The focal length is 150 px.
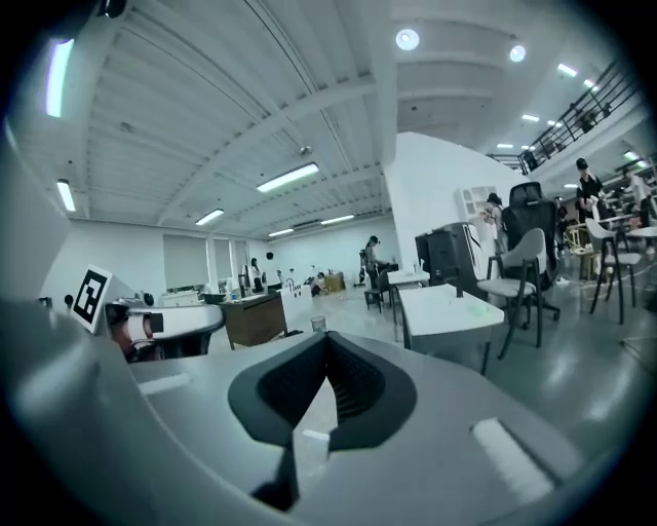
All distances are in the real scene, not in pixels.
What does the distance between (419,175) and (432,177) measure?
1.005 feet

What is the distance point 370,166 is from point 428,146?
5.235ft

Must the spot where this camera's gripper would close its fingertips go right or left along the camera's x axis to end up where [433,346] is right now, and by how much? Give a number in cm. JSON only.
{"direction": "right", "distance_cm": 43.0}

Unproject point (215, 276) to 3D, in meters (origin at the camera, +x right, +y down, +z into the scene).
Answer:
(-3.821, 0.720, 4.555)

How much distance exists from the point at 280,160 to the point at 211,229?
12.144 ft

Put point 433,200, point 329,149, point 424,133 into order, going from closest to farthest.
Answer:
point 329,149
point 433,200
point 424,133

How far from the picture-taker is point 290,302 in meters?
3.234

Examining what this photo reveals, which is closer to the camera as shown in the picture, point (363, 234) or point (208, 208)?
point (208, 208)

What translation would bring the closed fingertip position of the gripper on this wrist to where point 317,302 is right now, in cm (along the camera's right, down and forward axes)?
(-29.9, 132.9, 434.6)

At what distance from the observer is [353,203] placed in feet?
14.917

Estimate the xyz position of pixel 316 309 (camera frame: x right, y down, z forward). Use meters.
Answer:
(-0.281, 1.333, 3.696)

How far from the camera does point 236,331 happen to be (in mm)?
1712

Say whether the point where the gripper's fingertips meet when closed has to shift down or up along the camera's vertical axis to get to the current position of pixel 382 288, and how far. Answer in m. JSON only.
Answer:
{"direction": "down", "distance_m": 0.544}

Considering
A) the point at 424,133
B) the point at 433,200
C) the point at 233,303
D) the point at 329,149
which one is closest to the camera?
the point at 233,303

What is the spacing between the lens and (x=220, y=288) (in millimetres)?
4723

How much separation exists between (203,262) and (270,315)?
13.572 ft

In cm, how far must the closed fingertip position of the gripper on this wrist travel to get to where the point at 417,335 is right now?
61.1

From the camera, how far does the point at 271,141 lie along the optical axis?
1.847m

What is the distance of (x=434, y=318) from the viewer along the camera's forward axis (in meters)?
0.592

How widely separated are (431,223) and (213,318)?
3.437 meters

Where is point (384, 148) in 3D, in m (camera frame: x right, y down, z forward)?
(0.847, -1.611, 1.988)

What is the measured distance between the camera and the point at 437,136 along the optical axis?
447.0cm

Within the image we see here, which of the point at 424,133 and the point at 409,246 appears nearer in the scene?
the point at 409,246

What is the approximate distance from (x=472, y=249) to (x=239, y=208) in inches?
190.81

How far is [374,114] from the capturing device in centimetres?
149.7

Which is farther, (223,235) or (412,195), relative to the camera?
(223,235)

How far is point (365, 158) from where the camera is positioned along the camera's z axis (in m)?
2.606
